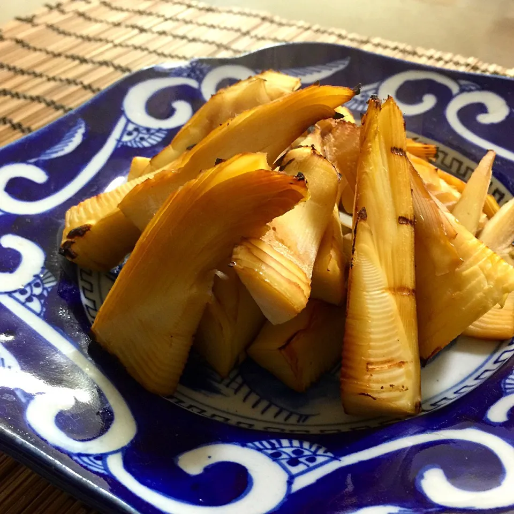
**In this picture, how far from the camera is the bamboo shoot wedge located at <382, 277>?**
22.5 centimeters

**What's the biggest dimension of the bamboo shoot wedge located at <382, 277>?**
9.0 centimeters

